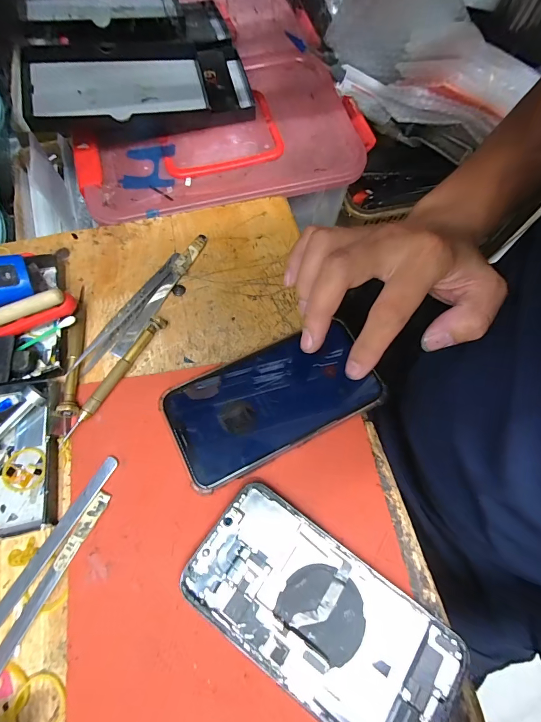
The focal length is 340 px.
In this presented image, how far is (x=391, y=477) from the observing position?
0.795 feet

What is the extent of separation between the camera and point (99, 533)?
0.711 feet

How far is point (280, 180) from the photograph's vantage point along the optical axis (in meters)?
0.38

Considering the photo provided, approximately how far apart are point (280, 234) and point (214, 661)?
31.5 centimetres

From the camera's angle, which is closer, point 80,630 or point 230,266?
point 80,630

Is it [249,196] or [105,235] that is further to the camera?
[249,196]

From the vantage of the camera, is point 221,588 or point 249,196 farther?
point 249,196

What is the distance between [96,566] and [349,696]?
0.536ft

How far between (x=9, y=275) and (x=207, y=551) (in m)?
0.23

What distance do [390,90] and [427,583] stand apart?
1.812ft

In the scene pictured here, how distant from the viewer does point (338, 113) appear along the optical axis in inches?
16.39

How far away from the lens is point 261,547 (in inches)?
8.31

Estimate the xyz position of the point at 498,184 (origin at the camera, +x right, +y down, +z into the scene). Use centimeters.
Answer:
(17.6, -13.6, 26.5)

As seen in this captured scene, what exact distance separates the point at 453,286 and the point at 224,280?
0.577 ft

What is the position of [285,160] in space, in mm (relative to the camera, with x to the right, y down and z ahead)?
(17, -227, 389)

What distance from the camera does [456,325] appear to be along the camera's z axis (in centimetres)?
21.3

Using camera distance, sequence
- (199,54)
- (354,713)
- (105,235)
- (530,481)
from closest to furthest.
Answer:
(354,713) → (530,481) → (105,235) → (199,54)

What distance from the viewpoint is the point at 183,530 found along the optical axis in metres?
0.22

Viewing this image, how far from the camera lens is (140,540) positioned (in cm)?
21.7

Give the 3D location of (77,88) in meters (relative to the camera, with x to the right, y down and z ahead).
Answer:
(-0.199, -0.280, 0.353)

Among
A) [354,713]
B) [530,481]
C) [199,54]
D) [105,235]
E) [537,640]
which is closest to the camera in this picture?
[354,713]

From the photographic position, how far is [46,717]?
0.19m

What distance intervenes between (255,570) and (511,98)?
568mm
